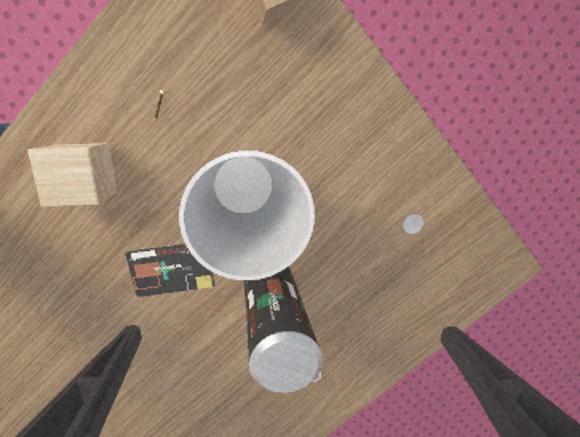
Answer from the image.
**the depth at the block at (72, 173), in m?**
Roughly 0.245 meters

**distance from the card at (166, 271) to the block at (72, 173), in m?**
Roughly 0.135 meters

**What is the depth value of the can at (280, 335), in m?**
Roughly 0.224 meters

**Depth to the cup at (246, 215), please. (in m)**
Roughly 0.320 meters

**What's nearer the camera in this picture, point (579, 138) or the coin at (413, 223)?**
The coin at (413, 223)

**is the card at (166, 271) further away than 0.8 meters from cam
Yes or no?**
No

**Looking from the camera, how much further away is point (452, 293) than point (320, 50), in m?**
Roughly 0.106 meters

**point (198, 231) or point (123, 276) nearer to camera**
Point (198, 231)

